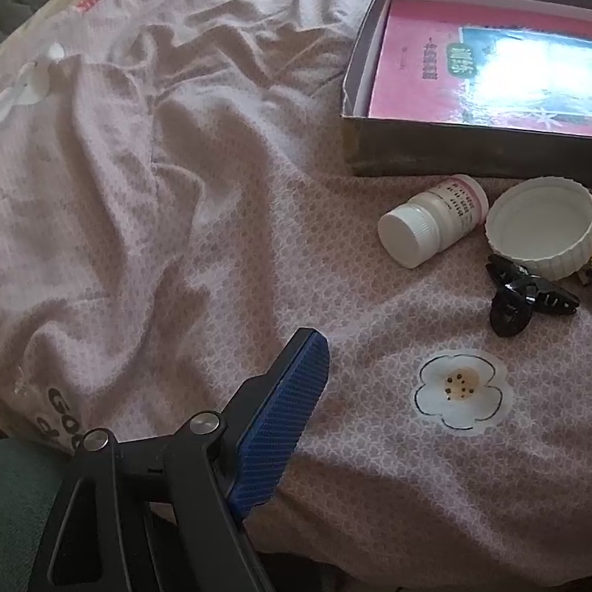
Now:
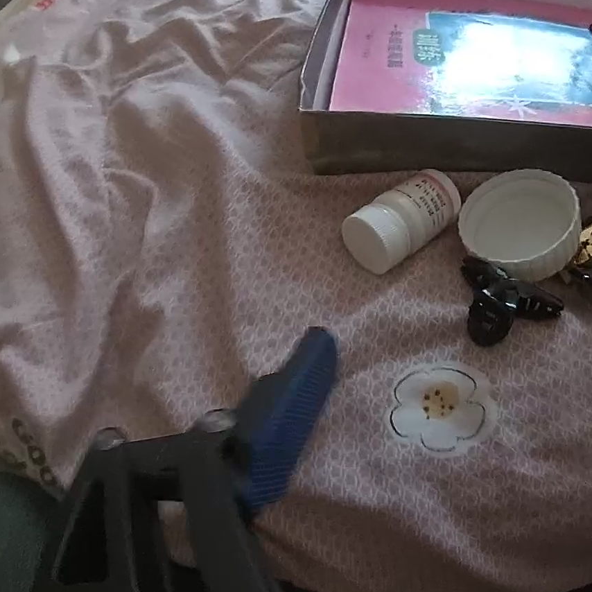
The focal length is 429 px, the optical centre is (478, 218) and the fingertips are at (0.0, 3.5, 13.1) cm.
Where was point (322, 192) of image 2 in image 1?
[361, 192]
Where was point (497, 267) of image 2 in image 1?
[519, 265]
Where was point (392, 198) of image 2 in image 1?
[425, 199]
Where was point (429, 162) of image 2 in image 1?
[460, 168]
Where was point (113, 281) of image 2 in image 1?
[159, 265]
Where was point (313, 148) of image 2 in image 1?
[353, 151]
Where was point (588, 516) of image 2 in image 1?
out of view
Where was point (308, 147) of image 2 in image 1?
[348, 151]
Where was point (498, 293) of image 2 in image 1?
[519, 288]
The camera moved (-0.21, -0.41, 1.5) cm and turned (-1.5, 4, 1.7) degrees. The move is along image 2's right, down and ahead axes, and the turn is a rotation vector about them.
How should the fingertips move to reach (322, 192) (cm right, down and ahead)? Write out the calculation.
Match in image 1: (361, 192)
Lens distortion: small
Without the rotation = (361, 192) rotated by (1.5, -4, -1.7) degrees = (327, 184)
Shift in y = 184 - 192 = -8 px, too small to triangulate
Estimated depth ~ 17.5 cm
Right of the camera ~ -6.7 cm
Down from the camera ~ -1.1 cm
From the fingertips = (right, down, depth) - fingertips = (-6.7, -1.1, 17.5) - (0.0, 3.5, 13.1) = (-6.7, -4.6, 4.4) cm
Between the fingers? no
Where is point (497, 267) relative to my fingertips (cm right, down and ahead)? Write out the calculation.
Match in image 1: (519, 265)
Lens distortion: small
Without the rotation = (519, 265) rotated by (1.5, -4, -1.7) degrees = (490, 253)
Shift in y = 253 - 267 = -14 px
Pixels from centre = 253 - 218 = 35 px
Depth = (focal length * move down - pixels from centre * move ahead) / shift = (429 * (-0.41) - 35 * 1.5) / (-14) = (-175.89 - 52.5) / (-14) = -228.39 / (-14) = 16.3 cm
Right of the camera = (x - centre x) * depth / focal length = (497 - 478) * 16.3 / 429 = 0.7 cm
Down from the camera = (y - centre y) * depth / focal length = (267 - 218) * 16.3 / 429 = 1.9 cm
From the fingertips = (right, down, depth) - fingertips = (0.7, 1.9, 16.3) - (0.0, 3.5, 13.1) = (0.7, -1.6, 3.2) cm
Between the fingers? no
